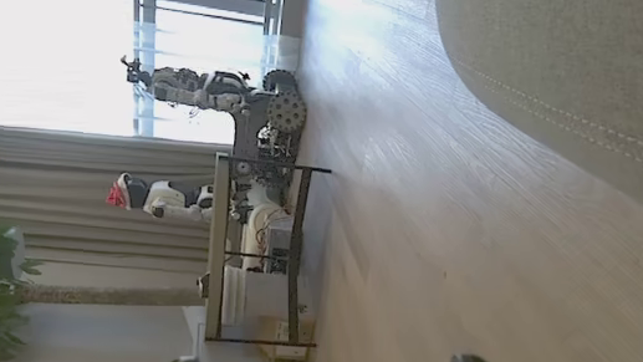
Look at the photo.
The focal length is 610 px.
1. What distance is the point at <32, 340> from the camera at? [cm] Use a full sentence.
Along the camera's viewing axis, the point at <32, 340> is 295.2 centimetres out.
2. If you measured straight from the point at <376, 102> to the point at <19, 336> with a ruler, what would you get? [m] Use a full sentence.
distance from the point at <376, 102> to the point at <19, 336> is roughly 2.210 metres
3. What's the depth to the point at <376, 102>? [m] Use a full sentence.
The camera sees the point at <376, 102> at a depth of 1.858 metres.
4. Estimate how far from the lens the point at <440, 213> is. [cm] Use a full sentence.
Relative to the camera, the point at <440, 213> sits at a depth of 125.6 centimetres.
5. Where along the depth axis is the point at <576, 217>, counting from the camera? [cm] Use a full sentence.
The distance between the lens and the point at <576, 217> is 79.3 centimetres.
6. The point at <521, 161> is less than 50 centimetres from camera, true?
Nope.
